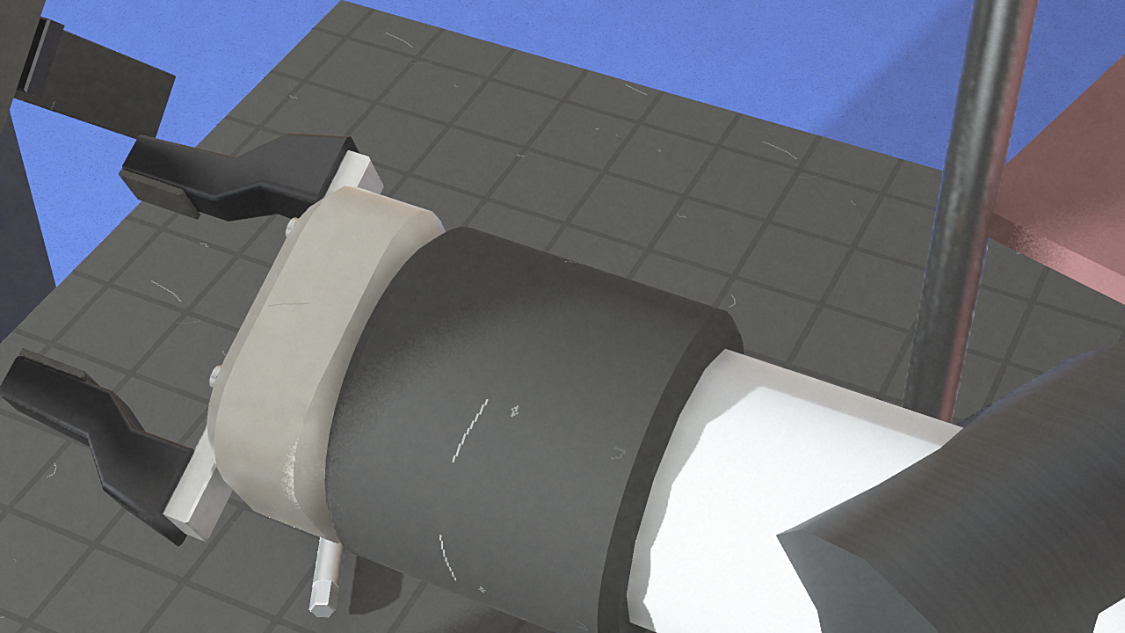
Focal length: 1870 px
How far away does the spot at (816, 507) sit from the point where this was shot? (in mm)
331 mm.
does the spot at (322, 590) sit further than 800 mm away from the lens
No.
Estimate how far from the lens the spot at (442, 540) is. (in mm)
350 mm.
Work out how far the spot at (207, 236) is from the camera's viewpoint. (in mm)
799 mm.
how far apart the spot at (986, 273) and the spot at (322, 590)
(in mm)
314 mm.
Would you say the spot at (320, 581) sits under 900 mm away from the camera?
Yes.
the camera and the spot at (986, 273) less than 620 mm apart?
No.
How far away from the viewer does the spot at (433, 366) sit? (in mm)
346 mm.
